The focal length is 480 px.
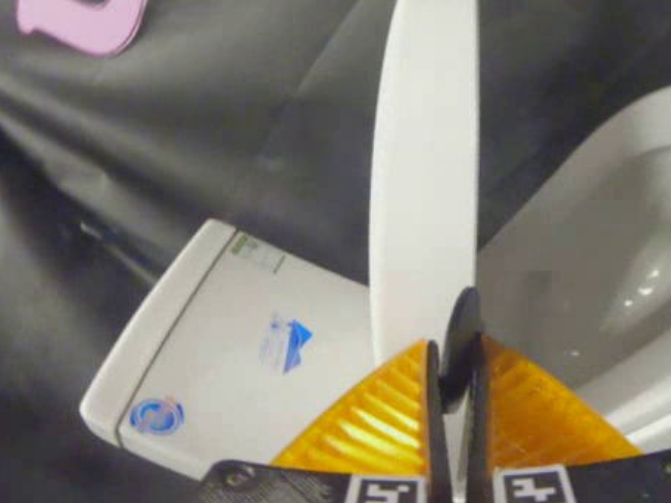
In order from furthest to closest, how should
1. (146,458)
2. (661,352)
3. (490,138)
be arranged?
(490,138), (146,458), (661,352)

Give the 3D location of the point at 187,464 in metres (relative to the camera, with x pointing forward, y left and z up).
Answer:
(0.362, 0.135, -0.211)

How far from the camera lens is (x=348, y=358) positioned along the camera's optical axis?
0.507 meters

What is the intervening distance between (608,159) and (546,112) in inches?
12.46

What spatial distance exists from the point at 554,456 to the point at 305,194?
2.613ft

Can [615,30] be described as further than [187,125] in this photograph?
No

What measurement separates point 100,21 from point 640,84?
3.054ft

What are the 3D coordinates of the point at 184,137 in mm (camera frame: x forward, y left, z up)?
(838, 285, 223)

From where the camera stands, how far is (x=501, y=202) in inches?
30.00

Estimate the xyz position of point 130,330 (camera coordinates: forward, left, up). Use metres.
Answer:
(0.422, 0.194, -0.091)

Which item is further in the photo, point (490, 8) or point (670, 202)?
point (490, 8)

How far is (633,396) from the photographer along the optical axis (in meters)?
0.229

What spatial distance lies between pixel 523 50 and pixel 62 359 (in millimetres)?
901

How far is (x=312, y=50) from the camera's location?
65.9 centimetres

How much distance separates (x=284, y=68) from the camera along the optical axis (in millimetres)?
692

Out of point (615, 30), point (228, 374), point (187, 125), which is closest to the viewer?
point (228, 374)

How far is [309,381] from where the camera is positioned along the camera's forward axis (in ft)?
1.543

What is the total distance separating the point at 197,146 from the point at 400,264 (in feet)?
2.566

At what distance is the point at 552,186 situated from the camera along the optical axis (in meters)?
0.409

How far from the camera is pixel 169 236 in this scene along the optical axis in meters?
0.846

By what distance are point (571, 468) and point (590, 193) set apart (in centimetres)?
36.6

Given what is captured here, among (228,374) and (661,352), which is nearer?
(661,352)

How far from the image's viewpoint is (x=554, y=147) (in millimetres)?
660
